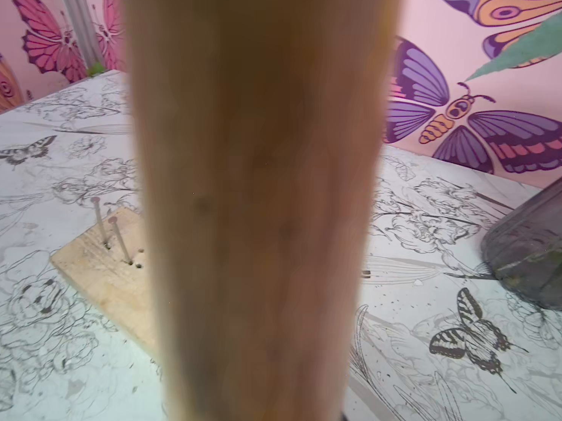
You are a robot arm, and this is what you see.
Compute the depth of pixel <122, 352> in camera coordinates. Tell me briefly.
About 20.6 cm from the camera.
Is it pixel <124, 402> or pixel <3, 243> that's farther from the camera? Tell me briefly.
I'd go with pixel <3, 243>.
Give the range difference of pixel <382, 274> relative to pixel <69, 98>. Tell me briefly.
My estimate is -18.2 cm.
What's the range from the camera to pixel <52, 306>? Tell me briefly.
Depth: 22.1 cm.
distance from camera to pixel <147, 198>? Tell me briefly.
I'd say 6.9 cm.
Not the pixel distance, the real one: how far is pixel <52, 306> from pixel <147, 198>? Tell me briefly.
It's about 24.8 cm.
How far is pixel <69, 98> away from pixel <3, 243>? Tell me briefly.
Roughly 35.2 cm in a straight line.
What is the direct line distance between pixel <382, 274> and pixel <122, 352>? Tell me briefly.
Looks like 26.6 cm.
